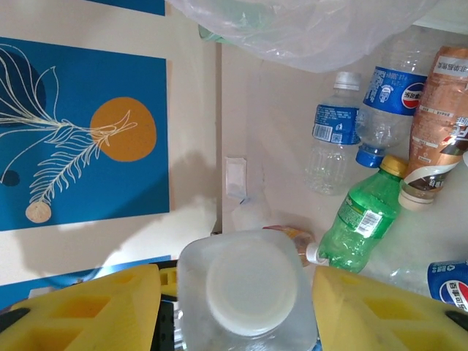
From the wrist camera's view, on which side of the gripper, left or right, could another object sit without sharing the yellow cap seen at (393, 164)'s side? left
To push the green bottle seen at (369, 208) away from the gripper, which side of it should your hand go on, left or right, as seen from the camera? left
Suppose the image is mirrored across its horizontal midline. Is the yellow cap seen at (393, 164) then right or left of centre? right
